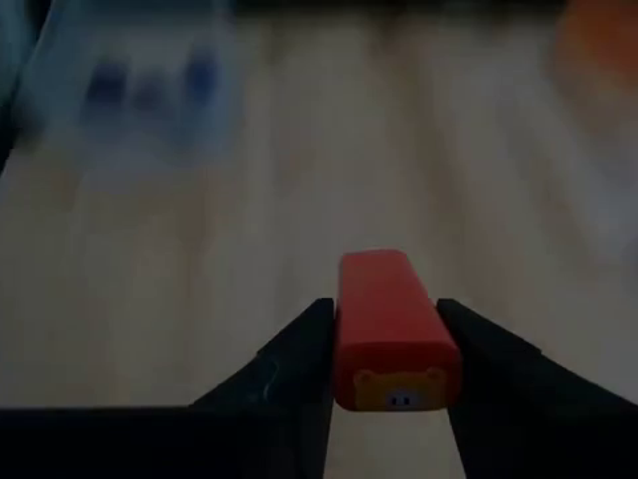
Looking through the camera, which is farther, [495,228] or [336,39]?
[336,39]

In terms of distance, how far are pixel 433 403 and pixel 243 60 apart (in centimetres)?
37.8

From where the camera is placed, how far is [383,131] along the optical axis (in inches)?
13.71

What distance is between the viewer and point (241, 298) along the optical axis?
270mm

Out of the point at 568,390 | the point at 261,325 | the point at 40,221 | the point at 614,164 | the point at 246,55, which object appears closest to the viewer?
the point at 568,390

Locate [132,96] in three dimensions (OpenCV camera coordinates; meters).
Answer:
(-0.154, -0.118, 0.365)

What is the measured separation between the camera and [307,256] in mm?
287

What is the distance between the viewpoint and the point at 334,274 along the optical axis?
280 millimetres

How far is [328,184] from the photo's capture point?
0.319 meters

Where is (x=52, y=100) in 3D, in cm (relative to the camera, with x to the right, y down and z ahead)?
(-18.7, -9.8, 31.3)

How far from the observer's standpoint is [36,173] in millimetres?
321

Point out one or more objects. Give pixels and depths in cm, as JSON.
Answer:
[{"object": "red block", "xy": [392, 330], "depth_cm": 8.3}]

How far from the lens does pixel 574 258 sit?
0.287m

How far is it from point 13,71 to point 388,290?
0.411 meters

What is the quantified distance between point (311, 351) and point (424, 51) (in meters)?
0.401

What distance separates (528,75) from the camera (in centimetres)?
39.1

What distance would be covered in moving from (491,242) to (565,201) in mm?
76

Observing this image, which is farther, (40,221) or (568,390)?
(40,221)
